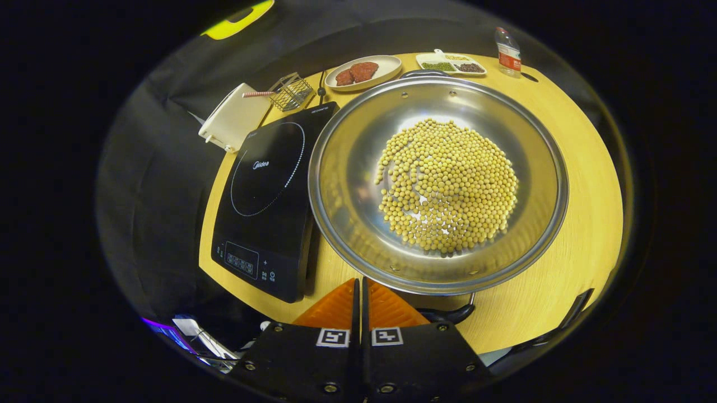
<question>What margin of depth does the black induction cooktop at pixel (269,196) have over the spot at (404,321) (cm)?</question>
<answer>16.2</answer>
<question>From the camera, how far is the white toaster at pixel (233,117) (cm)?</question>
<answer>33.5</answer>
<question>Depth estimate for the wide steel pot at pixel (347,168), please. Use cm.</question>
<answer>20.9</answer>
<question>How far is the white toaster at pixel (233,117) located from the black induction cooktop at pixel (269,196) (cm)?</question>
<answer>33.8</answer>
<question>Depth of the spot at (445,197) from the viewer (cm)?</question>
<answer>17.8</answer>
